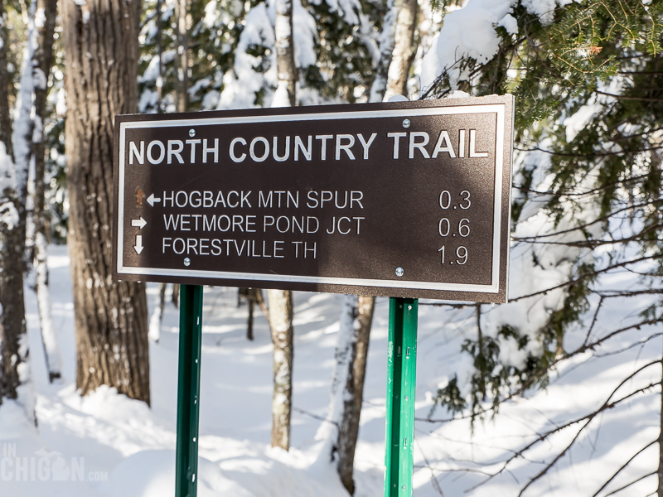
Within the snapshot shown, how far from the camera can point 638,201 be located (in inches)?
142

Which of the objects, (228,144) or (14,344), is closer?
(228,144)

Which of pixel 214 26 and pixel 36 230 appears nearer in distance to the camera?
pixel 36 230

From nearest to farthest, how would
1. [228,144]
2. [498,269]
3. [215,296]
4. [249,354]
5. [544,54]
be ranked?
[498,269], [228,144], [544,54], [249,354], [215,296]

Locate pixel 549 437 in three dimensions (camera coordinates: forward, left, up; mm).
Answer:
(6781, -2753, -2398)

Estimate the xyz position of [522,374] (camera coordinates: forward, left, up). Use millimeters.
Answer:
(4219, -1506, -997)

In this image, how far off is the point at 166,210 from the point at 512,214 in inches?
109

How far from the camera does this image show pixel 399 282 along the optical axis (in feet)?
6.18

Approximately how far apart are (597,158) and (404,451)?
9.17 ft

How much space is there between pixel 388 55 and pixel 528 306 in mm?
2935

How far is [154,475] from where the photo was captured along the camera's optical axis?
3021 mm

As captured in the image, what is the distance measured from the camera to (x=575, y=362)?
8.92 meters

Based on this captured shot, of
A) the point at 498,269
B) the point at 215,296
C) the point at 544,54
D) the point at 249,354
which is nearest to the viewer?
the point at 498,269

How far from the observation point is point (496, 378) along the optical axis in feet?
14.0

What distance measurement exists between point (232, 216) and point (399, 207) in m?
0.67

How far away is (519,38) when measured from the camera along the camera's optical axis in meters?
2.30

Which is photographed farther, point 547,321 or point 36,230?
point 36,230

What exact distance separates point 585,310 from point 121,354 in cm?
364

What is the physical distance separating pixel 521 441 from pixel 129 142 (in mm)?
6522

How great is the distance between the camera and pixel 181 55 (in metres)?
11.9

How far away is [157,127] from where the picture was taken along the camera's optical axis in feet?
7.19

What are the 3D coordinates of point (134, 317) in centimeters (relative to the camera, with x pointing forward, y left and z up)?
(444, 166, -58)

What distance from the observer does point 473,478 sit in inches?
242
